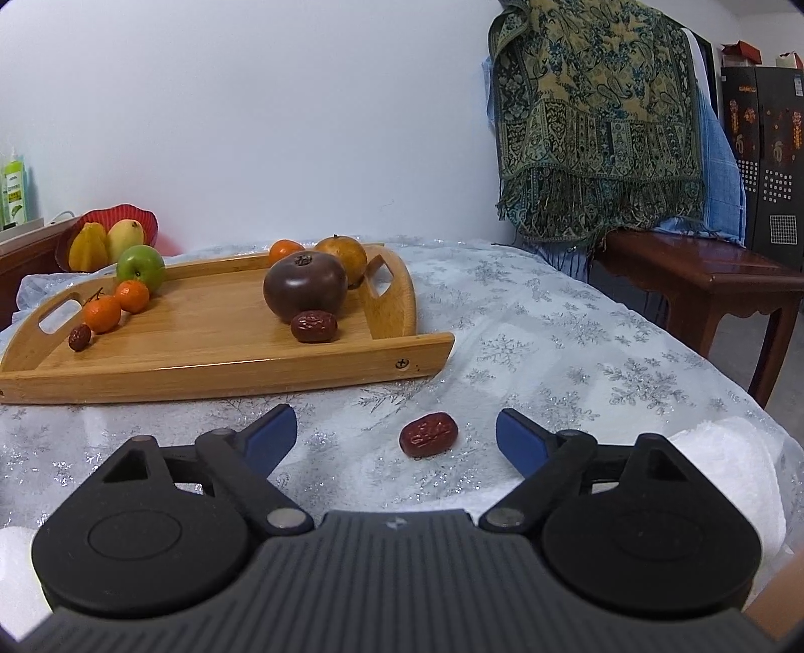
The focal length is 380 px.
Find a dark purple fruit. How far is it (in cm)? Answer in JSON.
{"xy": [308, 280], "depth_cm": 25.9}
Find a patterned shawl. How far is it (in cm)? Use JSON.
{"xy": [596, 107], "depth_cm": 60.9}
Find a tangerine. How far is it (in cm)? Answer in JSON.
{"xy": [132, 293], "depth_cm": 29.2}
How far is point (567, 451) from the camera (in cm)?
8.0
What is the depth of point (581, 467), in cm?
7.2
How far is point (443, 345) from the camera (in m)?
0.214
